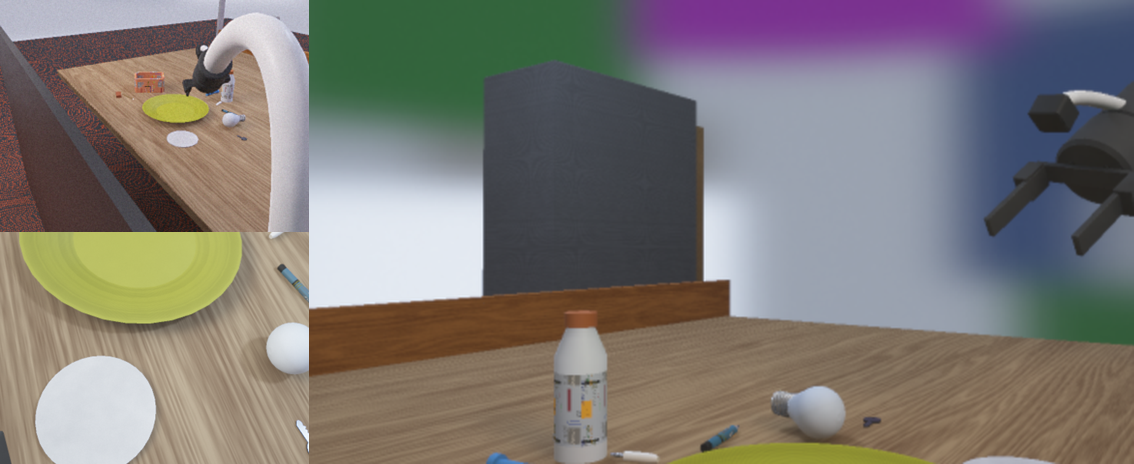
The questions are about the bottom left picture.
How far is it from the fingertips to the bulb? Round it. 24 centimeters
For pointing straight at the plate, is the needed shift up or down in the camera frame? up
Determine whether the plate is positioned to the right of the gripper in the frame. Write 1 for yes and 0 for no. 0
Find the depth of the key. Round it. 31 centimeters
